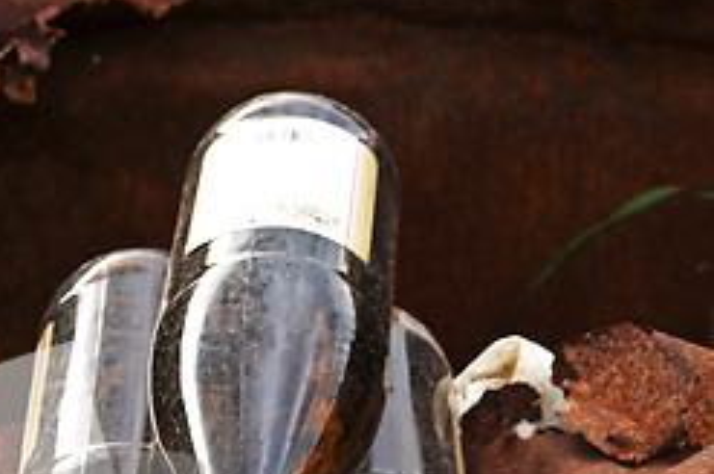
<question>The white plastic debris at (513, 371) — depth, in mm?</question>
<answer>1269</answer>
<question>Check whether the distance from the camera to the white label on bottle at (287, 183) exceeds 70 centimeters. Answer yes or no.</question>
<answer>yes</answer>
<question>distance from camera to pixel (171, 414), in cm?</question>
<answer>106.9</answer>
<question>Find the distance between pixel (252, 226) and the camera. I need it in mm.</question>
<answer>1101</answer>
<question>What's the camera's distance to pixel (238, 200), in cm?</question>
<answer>112.0</answer>
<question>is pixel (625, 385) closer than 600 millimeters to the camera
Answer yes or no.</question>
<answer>no</answer>
